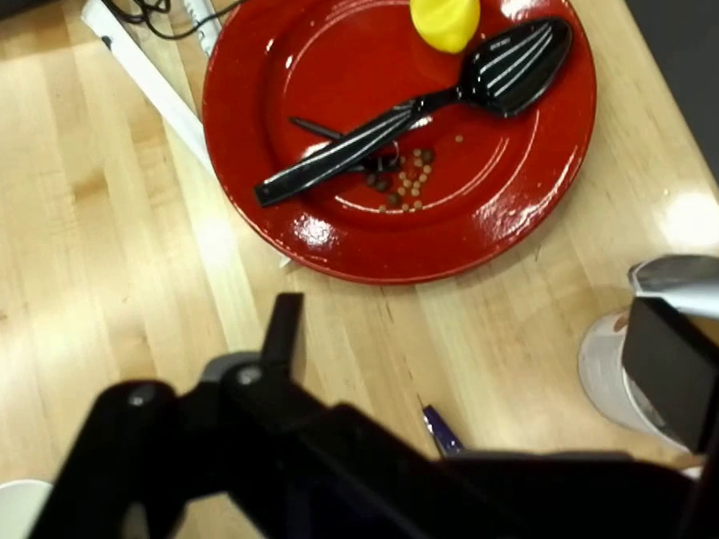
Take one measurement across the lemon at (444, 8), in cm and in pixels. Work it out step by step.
Actual size ≈ 4.8 cm
Opposite edges: (409, 3), (480, 13)
Size in the image = √((480 − 409)² + (13 − 3)²) = 72 px
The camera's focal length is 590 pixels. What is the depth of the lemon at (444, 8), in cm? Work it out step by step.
Distance = focal length × actual size / size in the image = 590 × 4.8 / 72 = 39.3 cm
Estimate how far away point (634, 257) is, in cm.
38.6
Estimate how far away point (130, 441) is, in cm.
9.3
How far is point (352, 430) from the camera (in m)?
0.091
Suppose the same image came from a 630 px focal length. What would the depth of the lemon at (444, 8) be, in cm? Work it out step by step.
Distance = focal length × actual size / size in the image = 630 × 4.8 / 72 = 42.0 cm
